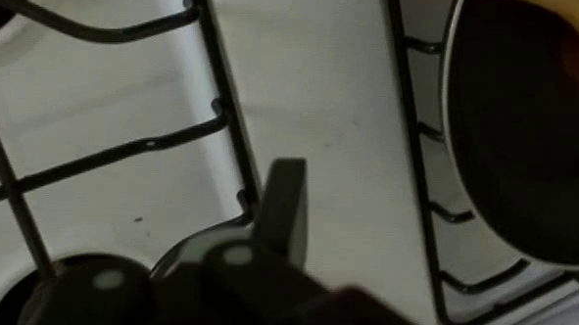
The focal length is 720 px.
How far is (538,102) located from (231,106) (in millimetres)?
186

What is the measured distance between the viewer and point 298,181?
0.14 meters

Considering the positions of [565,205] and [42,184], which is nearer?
[42,184]

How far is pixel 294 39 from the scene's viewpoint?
15.42 inches

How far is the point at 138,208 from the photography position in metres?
0.42

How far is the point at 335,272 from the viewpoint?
18.09 inches

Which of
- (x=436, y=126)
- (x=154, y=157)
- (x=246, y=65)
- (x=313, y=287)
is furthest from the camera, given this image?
(x=436, y=126)

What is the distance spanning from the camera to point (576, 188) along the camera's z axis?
464mm

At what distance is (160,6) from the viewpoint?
0.38 meters

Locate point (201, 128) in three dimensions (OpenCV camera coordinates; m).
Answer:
(-0.048, -0.019, 0.407)

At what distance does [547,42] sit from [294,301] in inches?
13.87

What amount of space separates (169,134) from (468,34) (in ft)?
0.57

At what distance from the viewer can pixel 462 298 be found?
1.663ft

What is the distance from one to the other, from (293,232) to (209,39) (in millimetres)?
261

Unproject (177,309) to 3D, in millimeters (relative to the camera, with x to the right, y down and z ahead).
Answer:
(-17, 23, 115)

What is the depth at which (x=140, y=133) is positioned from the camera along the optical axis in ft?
1.33

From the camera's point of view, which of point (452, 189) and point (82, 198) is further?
point (452, 189)

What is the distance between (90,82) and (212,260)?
11.46 inches

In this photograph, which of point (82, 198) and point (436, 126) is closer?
point (82, 198)

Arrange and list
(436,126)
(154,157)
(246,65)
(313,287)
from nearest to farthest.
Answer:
1. (313,287)
2. (246,65)
3. (154,157)
4. (436,126)

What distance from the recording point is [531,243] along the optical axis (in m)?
0.43

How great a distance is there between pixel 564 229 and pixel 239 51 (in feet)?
0.78

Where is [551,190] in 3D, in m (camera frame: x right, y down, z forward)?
(0.169, 0.018, 0.454)
